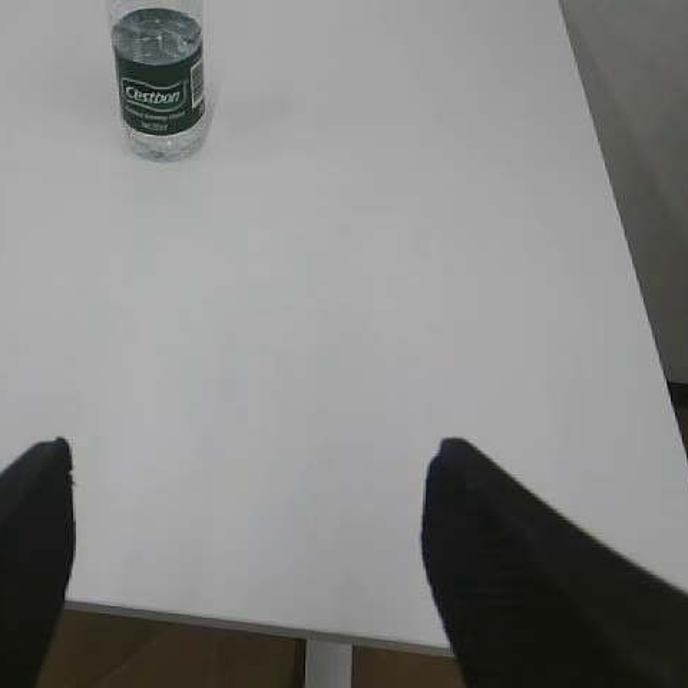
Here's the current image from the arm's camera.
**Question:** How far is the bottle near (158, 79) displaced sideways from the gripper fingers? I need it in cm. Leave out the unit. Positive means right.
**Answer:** -4.6

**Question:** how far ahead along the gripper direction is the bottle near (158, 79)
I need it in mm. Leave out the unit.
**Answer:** 360

